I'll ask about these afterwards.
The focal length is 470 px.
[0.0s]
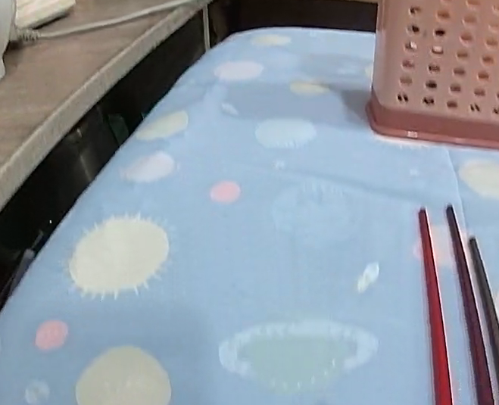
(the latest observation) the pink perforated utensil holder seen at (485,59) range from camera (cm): 30.2
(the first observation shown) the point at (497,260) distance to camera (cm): 24.6
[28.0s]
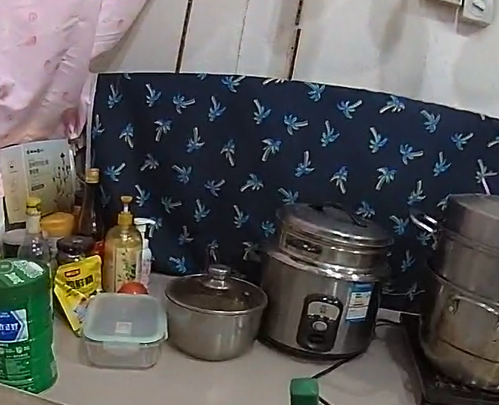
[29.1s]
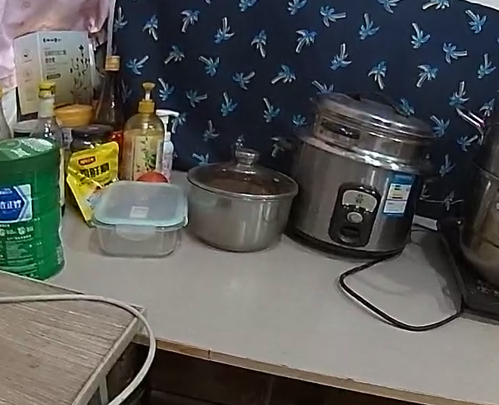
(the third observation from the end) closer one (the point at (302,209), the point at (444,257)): point at (444,257)
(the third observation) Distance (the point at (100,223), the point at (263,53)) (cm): 54.4
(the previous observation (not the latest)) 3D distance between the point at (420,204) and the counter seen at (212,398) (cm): 64.4
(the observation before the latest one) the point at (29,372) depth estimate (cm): 60.9
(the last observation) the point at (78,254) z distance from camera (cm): 70.2
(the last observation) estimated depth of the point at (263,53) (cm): 100.3
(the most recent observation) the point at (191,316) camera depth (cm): 57.9
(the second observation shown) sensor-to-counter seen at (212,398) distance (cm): 68.2
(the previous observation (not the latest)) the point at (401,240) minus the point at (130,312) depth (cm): 25.1
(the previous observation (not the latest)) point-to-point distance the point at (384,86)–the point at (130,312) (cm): 78.9
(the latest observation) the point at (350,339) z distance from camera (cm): 57.3
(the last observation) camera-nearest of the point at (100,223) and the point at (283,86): point at (100,223)
